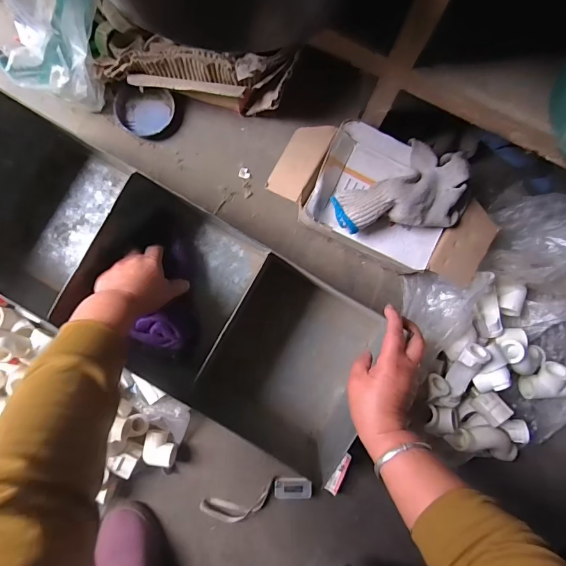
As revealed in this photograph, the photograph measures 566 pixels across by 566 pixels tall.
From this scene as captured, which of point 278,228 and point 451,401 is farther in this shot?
point 278,228

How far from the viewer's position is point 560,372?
0.503 m

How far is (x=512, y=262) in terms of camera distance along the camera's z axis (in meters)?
0.451

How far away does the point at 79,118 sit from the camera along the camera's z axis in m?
0.543

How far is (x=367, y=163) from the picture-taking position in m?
0.454

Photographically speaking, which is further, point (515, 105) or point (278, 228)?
point (278, 228)

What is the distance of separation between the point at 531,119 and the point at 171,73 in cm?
40.9

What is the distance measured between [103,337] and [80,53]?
36.8 centimetres

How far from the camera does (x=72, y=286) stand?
41.9cm

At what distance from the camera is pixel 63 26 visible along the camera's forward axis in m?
0.453

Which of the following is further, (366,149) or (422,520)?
(366,149)

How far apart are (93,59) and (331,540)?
0.729 meters

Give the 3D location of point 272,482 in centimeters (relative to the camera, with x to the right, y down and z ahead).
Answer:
(-1.5, 28.3, 53.2)

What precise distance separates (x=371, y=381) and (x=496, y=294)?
24.8 centimetres

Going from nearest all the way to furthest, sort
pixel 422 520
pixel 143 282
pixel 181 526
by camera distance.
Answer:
pixel 422 520, pixel 143 282, pixel 181 526

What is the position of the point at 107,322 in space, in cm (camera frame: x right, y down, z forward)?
(-16.3, 3.7, 34.8)

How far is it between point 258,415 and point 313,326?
5.77 inches

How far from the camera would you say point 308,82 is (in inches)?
20.81

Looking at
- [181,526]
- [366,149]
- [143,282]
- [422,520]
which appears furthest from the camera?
[181,526]

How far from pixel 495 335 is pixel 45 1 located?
2.374ft

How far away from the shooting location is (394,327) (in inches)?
15.75

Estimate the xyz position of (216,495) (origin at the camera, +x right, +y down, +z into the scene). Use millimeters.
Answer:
(-94, 302, 532)

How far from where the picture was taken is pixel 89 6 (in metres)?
0.454
